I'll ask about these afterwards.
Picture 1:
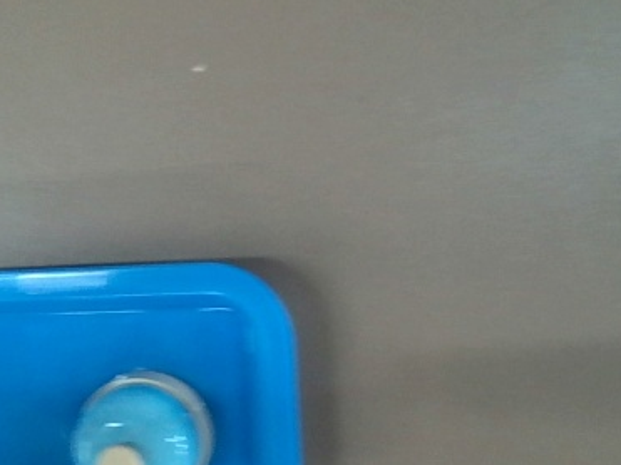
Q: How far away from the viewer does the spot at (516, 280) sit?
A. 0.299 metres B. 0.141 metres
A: A. 0.299 metres
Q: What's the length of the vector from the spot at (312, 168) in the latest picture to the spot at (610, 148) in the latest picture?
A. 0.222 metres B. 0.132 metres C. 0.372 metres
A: B. 0.132 metres
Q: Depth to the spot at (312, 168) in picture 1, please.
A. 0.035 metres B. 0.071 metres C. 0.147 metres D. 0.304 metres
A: D. 0.304 metres
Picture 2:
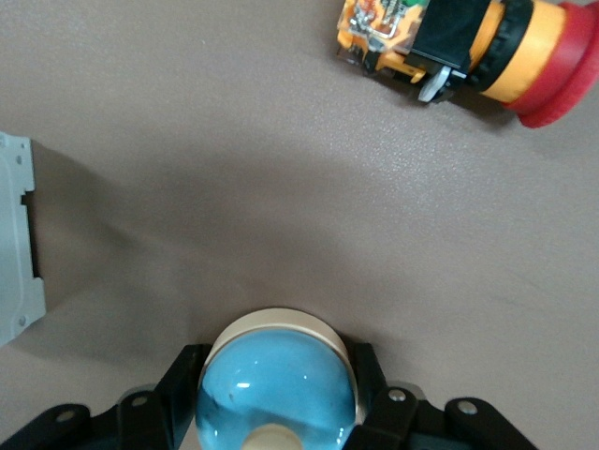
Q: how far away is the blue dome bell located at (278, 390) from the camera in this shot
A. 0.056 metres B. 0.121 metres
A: B. 0.121 metres
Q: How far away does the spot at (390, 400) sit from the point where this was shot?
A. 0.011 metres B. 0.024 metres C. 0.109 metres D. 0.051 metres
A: C. 0.109 metres
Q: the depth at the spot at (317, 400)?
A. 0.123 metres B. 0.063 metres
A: A. 0.123 metres
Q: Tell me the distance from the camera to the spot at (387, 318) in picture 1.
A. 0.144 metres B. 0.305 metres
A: B. 0.305 metres
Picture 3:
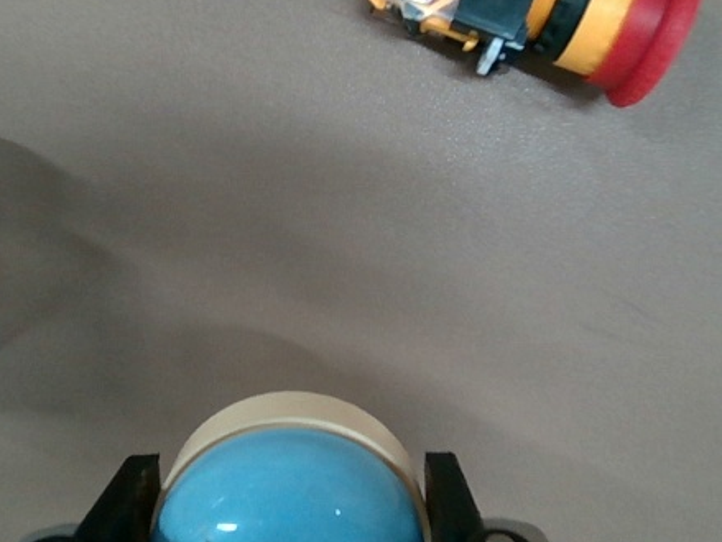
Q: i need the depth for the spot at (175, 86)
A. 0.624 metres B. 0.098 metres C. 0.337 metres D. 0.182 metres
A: D. 0.182 metres
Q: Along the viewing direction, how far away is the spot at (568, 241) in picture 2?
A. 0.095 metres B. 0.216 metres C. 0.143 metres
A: C. 0.143 metres
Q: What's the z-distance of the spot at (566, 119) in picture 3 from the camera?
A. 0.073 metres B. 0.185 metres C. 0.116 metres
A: B. 0.185 metres
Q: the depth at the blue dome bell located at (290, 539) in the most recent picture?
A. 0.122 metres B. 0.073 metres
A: A. 0.122 metres
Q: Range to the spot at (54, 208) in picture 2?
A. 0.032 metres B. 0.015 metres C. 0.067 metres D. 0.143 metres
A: D. 0.143 metres
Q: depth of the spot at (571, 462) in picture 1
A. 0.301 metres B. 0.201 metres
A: A. 0.301 metres
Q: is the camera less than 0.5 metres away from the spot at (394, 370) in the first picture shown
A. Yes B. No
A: A. Yes
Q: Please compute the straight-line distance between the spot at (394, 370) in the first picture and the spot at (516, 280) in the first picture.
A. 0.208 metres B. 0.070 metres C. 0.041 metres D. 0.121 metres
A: B. 0.070 metres
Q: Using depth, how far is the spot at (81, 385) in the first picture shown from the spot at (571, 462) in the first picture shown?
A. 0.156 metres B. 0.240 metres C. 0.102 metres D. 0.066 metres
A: B. 0.240 metres
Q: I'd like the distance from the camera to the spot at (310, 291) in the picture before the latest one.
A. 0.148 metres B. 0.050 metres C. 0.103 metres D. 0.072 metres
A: A. 0.148 metres
